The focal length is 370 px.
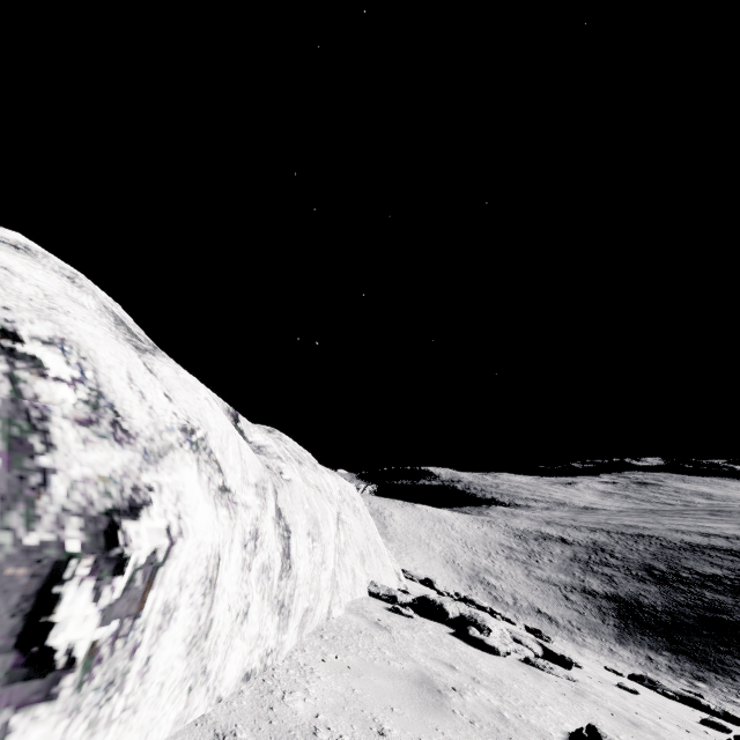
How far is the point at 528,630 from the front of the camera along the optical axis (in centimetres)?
1838

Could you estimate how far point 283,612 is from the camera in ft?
12.0

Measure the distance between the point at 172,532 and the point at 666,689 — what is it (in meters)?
19.2

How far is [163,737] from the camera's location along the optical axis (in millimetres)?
2086

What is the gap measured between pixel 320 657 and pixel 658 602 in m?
73.9

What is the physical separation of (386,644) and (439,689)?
1260mm

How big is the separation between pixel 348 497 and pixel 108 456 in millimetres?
9784

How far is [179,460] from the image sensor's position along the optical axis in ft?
7.77

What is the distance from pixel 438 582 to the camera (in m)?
19.7

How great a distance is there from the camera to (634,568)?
6781 centimetres

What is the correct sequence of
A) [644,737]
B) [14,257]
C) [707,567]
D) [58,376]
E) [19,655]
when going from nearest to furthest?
[19,655], [58,376], [14,257], [644,737], [707,567]

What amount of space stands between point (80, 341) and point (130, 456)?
907 mm

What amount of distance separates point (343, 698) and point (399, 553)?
6266 cm

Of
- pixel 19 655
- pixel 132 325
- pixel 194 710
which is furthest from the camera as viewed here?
pixel 132 325

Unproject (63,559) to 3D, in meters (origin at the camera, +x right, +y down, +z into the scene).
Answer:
(-1.30, 0.80, 1.57)

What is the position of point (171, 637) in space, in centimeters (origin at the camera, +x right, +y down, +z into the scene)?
(-111, 150, 207)

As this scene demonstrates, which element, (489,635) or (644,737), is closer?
(644,737)

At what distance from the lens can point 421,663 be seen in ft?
16.5

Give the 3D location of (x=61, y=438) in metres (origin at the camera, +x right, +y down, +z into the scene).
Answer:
(-1.52, 0.34, 1.82)

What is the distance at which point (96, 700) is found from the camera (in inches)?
66.3

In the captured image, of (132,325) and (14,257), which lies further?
(132,325)

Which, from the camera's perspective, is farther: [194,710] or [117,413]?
[194,710]

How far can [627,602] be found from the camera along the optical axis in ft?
182
